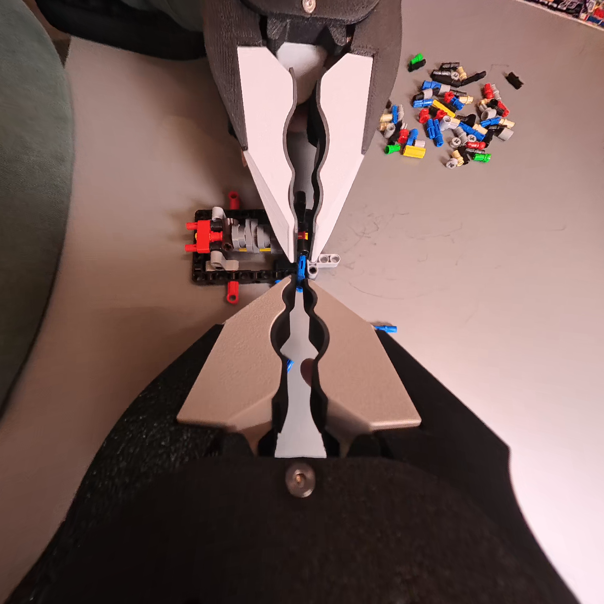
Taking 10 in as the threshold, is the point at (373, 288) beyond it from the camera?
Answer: No
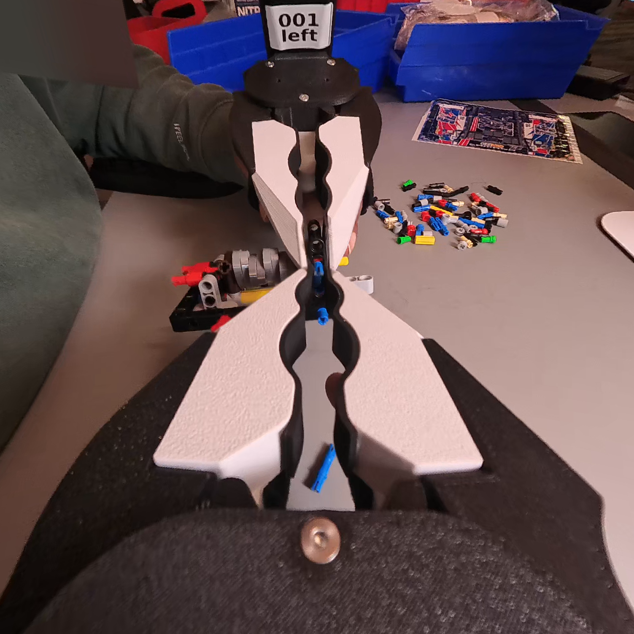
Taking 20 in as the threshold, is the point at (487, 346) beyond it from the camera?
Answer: No
